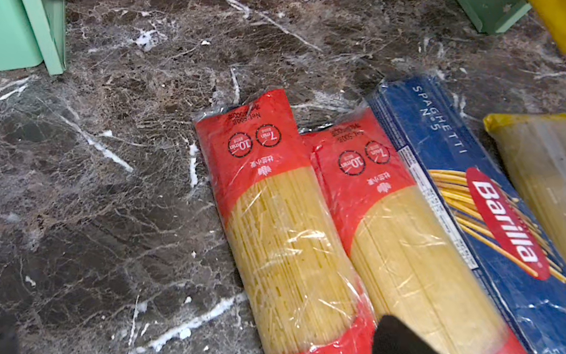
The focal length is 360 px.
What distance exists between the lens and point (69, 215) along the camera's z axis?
0.866 ft

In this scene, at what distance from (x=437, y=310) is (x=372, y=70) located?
0.228 metres

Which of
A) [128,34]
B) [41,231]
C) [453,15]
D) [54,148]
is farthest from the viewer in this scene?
[453,15]

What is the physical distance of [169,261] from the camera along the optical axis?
0.278 metres

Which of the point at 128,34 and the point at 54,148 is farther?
the point at 128,34

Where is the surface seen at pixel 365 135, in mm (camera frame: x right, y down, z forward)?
(66, -35, 334)

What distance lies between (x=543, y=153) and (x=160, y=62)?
0.369 meters

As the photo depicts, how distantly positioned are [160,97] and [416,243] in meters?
0.241

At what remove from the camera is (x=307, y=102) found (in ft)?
1.238

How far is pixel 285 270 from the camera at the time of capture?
27.3cm

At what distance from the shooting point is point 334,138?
0.329m

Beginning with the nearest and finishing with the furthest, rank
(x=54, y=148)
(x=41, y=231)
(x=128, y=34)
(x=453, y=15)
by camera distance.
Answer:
1. (x=41, y=231)
2. (x=54, y=148)
3. (x=128, y=34)
4. (x=453, y=15)

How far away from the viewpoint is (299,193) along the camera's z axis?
295 mm

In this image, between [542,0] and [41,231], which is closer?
[41,231]

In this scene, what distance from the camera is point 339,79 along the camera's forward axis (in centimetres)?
40.1

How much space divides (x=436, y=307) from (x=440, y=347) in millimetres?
23

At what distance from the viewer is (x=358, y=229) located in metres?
0.309

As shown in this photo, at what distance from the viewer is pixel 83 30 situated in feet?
1.074

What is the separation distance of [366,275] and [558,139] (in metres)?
0.240

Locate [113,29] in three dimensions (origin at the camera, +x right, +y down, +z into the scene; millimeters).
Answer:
(-177, -145, 339)

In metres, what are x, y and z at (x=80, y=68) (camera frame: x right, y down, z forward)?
(-0.197, -0.098, 0.311)

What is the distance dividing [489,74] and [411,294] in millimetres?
284

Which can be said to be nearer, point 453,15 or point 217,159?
point 217,159
